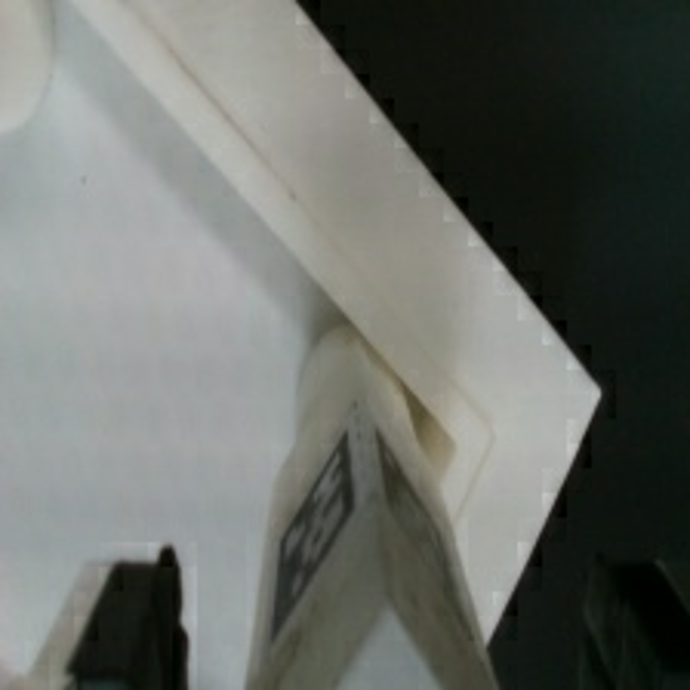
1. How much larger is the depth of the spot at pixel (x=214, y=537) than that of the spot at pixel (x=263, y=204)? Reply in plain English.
Roughly 4.2 cm farther from the camera.
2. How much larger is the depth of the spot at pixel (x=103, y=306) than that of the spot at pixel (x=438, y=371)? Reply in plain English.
Roughly 2.1 cm farther from the camera.
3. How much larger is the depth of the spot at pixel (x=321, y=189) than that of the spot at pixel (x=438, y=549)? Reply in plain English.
Roughly 2.2 cm farther from the camera.
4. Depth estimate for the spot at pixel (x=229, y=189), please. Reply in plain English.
The spot at pixel (x=229, y=189) sits about 14.0 cm away.
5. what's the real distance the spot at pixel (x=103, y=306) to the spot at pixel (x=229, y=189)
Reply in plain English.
They're about 4.2 cm apart.
